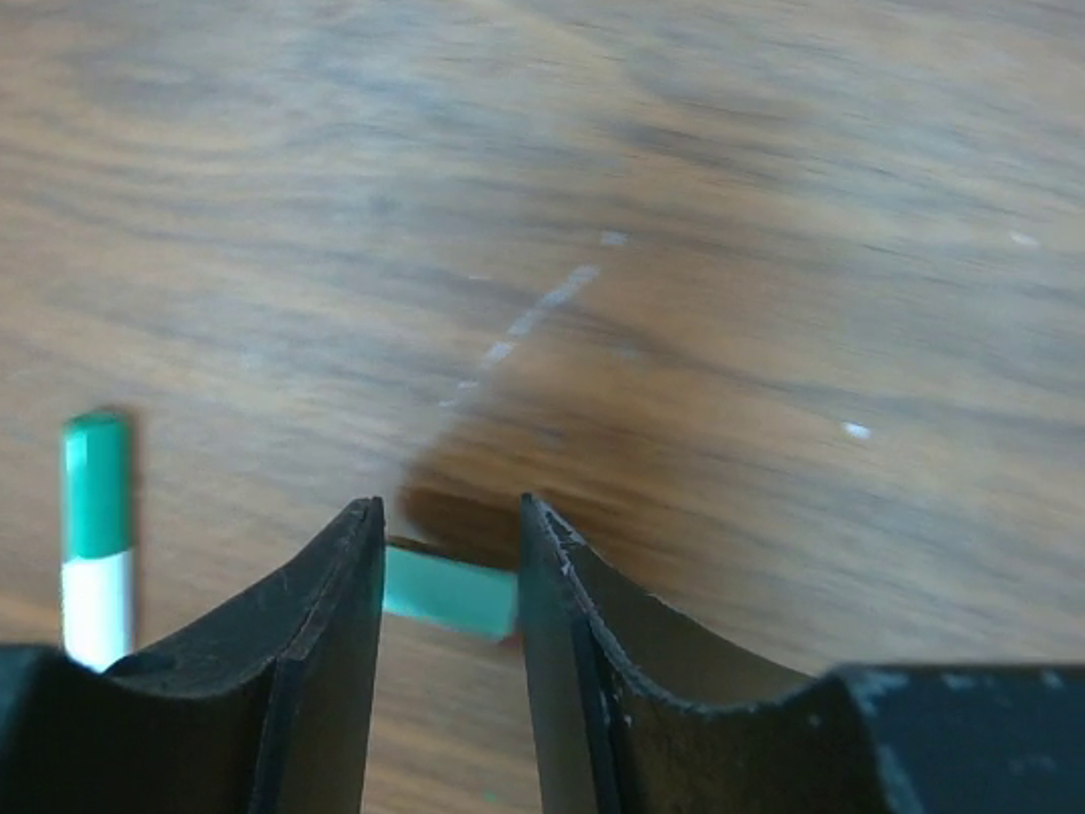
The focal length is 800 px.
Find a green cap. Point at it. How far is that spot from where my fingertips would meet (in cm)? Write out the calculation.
Where the fingertips would meet: at (447, 514), depth ≈ 14.9 cm
Green cap: at (95, 437), depth ≈ 16.6 cm
Forward = object depth - fingertip depth = 16.6 - 14.9 = 1.7 cm
Right of the fingertips ≈ -7.4 cm
Down from the fingertips ≈ -1.4 cm
Distance = √(forward² + right² + down²) = √(1.7² + (-7.4)² + (-1.4)²) = 7.7 cm
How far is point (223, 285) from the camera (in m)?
0.157
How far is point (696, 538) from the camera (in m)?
0.146
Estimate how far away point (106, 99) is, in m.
0.154
